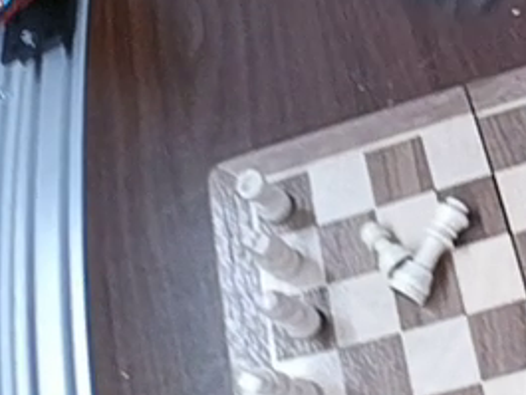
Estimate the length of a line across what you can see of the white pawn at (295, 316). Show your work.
Actual size ≈ 2.9 cm
Endpoints: (266, 294), (317, 332)
Size in pixels = √((317 - 266)² + (332 - 294)²) = 64 px
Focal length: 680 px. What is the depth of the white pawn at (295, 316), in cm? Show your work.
Depth = focal length × actual size / size in pixels = 680 × 2.9 / 64 = 30.8 cm
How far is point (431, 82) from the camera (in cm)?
36.6
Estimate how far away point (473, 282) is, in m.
0.29
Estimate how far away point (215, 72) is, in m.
0.41
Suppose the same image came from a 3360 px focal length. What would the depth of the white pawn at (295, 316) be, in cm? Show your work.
Depth = focal length × actual size / size in pixels = 3360 × 2.9 / 64 = 152.2 cm
